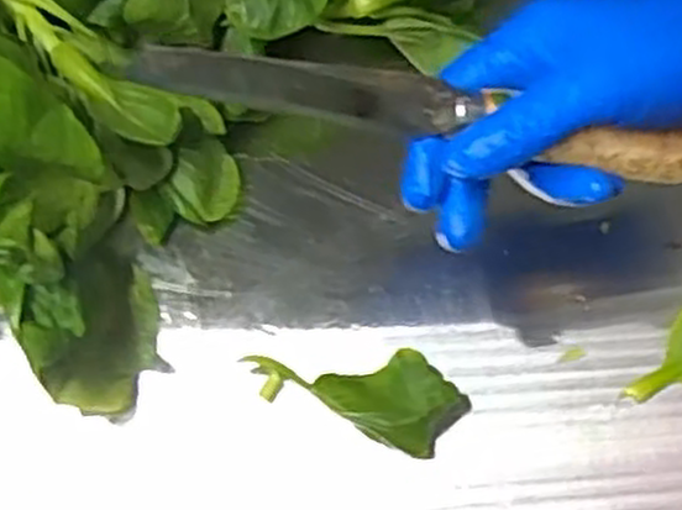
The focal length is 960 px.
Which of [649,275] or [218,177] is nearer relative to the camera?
[218,177]

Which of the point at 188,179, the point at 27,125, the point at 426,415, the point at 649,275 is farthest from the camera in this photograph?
the point at 649,275

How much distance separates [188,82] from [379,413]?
16.1 centimetres

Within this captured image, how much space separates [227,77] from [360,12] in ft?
0.48

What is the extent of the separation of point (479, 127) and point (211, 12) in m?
0.17

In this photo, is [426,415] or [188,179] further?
[188,179]

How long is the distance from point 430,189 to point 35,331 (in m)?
0.16

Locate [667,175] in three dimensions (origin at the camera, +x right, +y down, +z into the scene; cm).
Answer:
(12.0, -2.9, 35.0)

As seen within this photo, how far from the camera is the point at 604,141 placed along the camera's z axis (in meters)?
0.34

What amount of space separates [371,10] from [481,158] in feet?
0.49

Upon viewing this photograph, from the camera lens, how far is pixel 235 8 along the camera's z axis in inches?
16.14

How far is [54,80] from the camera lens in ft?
1.38

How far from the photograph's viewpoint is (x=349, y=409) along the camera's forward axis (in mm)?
404

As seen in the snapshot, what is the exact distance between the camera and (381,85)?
32.9 centimetres

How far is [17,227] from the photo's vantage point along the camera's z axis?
0.38 meters

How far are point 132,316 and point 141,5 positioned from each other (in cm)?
13.4

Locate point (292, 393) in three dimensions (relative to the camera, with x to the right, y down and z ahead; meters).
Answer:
(-0.050, 0.142, 0.981)

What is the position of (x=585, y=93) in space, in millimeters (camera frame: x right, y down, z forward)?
(78, -52, 309)

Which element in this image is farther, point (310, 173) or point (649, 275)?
point (649, 275)

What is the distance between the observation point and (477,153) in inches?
12.78

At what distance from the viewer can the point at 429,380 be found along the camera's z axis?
406mm

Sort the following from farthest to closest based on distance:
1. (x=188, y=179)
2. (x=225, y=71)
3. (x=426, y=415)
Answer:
(x=188, y=179)
(x=426, y=415)
(x=225, y=71)

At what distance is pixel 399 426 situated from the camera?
1.311 feet
